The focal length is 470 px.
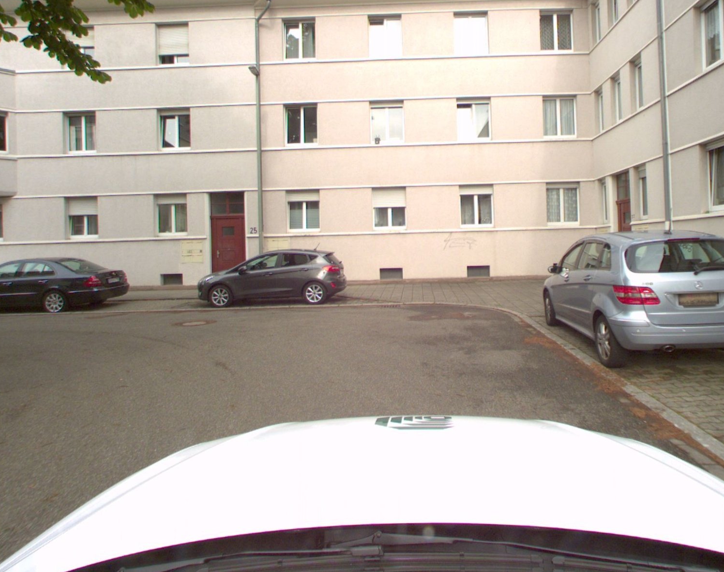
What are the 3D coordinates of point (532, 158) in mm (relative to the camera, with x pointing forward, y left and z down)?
(15467, -5947, -4347)

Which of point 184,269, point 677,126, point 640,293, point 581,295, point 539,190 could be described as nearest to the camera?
point 640,293

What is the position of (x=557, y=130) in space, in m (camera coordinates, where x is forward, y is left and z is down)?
(15.46, -6.90, -5.38)

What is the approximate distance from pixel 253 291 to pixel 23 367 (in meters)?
6.22

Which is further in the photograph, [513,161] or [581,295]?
[513,161]

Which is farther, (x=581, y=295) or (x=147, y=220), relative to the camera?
(x=147, y=220)

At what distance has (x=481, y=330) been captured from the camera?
7.89 meters

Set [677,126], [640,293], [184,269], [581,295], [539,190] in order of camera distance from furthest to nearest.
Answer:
[184,269] > [539,190] > [677,126] > [581,295] > [640,293]

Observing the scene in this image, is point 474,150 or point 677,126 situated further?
point 474,150

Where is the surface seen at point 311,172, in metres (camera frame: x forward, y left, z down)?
(16.40, 1.72, -3.95)

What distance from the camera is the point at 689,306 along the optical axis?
4.83 metres

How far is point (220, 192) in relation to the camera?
55.5 feet

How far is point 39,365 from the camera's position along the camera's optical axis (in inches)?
273

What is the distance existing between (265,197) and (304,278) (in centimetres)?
537

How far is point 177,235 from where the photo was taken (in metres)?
17.3

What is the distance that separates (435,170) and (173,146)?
36.4ft

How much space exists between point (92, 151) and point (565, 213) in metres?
17.0

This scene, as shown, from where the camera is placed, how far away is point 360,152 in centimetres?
1612

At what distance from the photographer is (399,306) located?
37.9ft

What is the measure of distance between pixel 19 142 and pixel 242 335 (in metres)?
14.8

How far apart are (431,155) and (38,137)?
13.9m

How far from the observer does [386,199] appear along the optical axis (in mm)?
16385

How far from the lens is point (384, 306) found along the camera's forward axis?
11.6m
